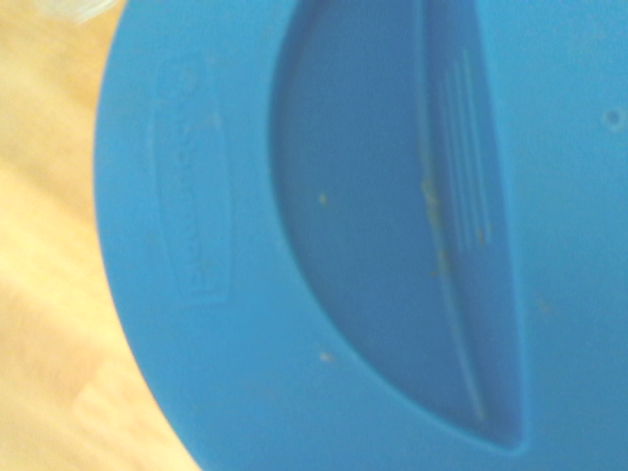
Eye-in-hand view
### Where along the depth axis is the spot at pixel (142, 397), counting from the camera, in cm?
approximately 38.8 centimetres

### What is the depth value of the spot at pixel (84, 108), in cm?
approximately 37.7 centimetres

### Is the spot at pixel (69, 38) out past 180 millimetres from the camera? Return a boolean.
true

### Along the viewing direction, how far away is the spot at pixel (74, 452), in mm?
approximately 379 millimetres

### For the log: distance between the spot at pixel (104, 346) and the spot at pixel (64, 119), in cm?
approximately 14.6 centimetres

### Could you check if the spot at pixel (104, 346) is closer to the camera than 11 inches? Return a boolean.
false

